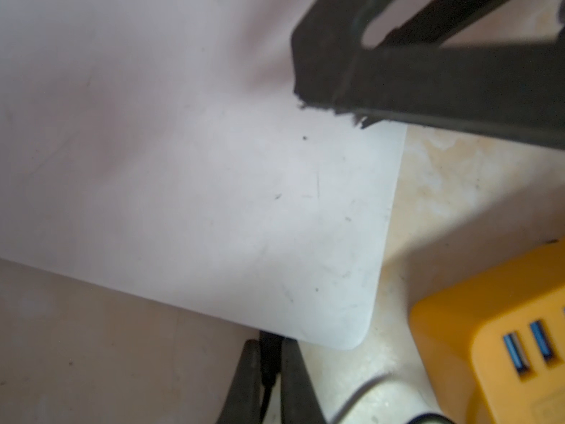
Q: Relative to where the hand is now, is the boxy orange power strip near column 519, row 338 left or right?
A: Right
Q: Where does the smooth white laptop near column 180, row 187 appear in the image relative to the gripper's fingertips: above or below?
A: Above
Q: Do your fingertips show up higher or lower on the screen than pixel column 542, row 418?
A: Higher
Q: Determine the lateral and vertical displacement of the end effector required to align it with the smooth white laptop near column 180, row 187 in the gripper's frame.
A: Left: 3.3 cm, up: 5.5 cm
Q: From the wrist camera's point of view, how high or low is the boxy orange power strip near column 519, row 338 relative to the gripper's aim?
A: Up: 2.2 cm
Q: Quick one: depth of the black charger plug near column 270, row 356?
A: 9.3 cm
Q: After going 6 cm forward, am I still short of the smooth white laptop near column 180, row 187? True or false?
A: False
